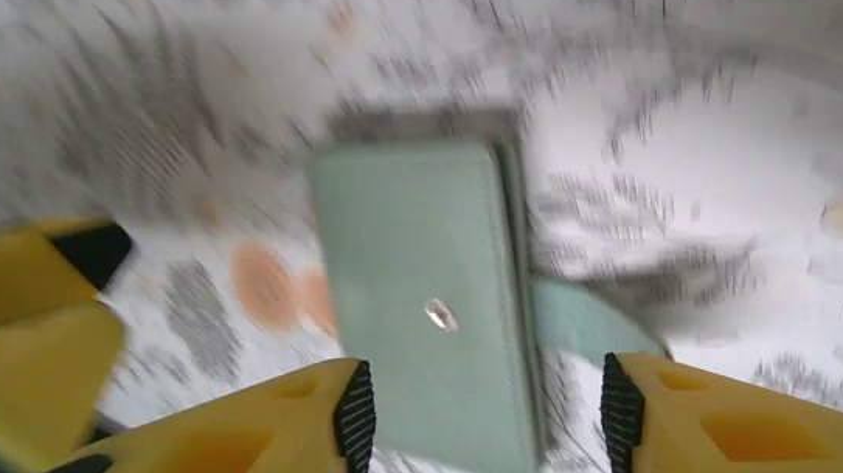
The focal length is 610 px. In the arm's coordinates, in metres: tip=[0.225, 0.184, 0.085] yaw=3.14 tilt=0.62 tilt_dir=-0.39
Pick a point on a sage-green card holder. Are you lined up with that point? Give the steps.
Sage-green card holder: at (416, 220)
Spot straight below the gripper: (651, 233)
Offset right in the image ≈ -0.064 m
Offset up in the image ≈ -0.002 m
Image right, in the arm's axes = (cos(yaw), sin(yaw)) = (cos(3.14), sin(3.14)) = (-1.000, 0.002)
Image up, in the arm's axes = (-sin(yaw), cos(yaw)) = (-0.002, -1.000)
Move = offset right × image right + offset up × image up = -0.064 × (-1.000, 0.002) + (-0.002) × (-0.002, -1.000) = (0.064, 0.002) m
New position = tip + move = (0.225, 0.184) + (0.064, 0.002) = (0.289, 0.186) m
Distance to move = √(0.064² + 0.002²) = 0.064 m
Lined up (within 0.02 m)? 0.064 ≥ 0.02, so no
